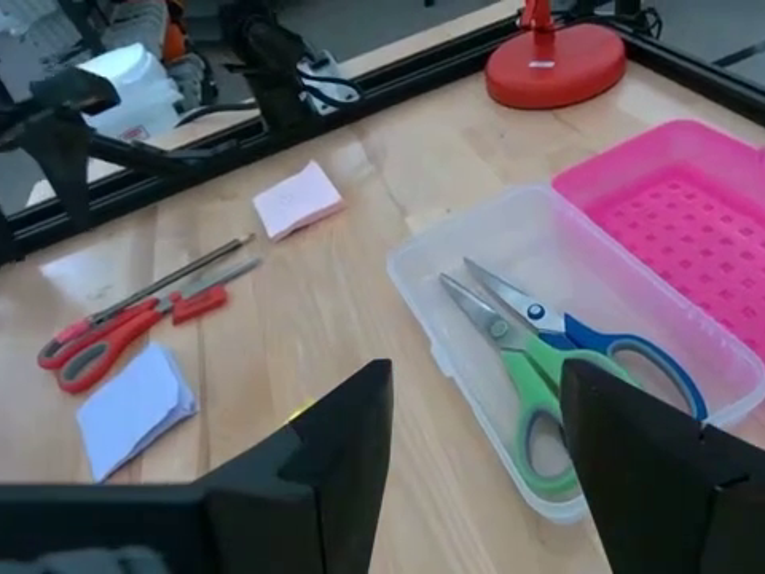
how far forward along the approach axis is the blue-handled scissors at (x=563, y=332) relative to the finger tips
(in millimeters)
=> 189
In which lateral direction, left or right, does the blue-handled scissors at (x=563, y=332) sit relative to the gripper?
=> right
